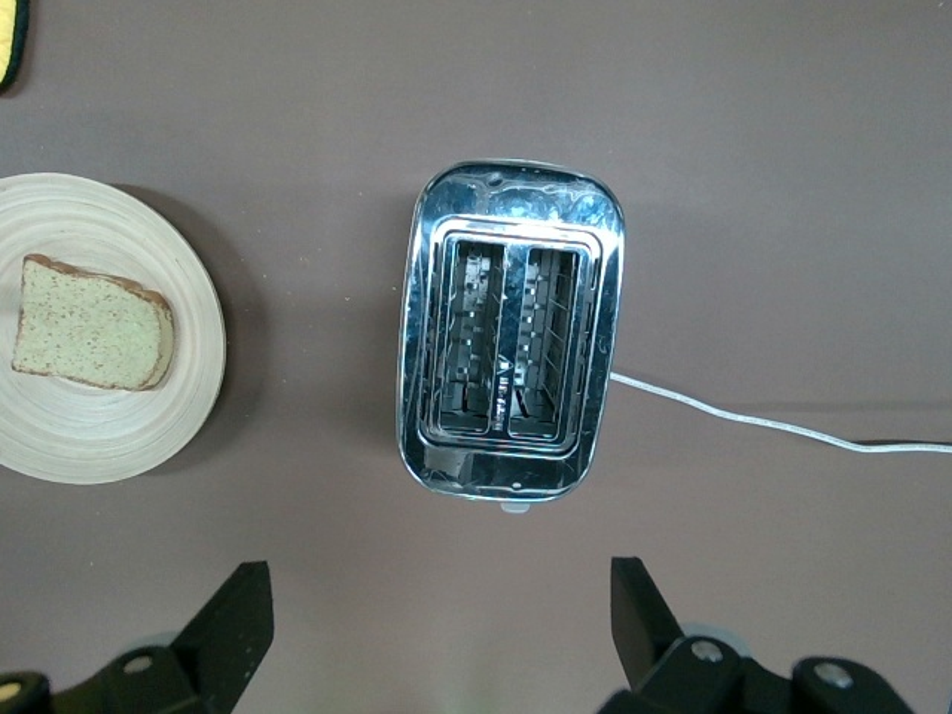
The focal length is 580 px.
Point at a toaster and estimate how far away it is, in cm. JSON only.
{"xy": [509, 350], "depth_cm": 41.6}
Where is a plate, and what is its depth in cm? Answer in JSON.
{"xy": [89, 432], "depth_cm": 59.4}
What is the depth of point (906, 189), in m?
0.569
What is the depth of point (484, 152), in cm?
55.8
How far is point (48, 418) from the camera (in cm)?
59.2
